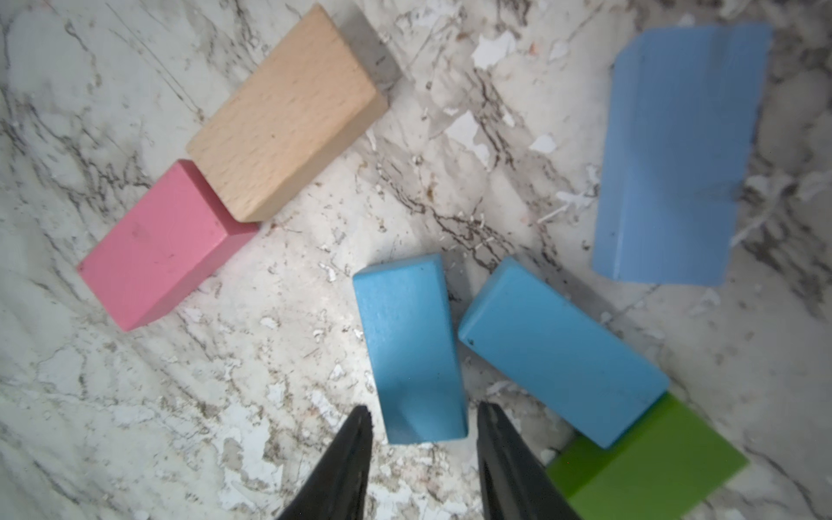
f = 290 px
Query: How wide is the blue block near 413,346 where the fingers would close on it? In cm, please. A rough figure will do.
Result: 3 centimetres
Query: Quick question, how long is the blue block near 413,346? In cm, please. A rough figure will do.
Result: 6 centimetres
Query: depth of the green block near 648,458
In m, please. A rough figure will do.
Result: 0.09 metres
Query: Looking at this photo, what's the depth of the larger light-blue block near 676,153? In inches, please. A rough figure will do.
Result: 3 inches
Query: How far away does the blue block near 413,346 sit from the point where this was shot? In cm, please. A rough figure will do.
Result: 9 centimetres
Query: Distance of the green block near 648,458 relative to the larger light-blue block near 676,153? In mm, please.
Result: 84 millimetres
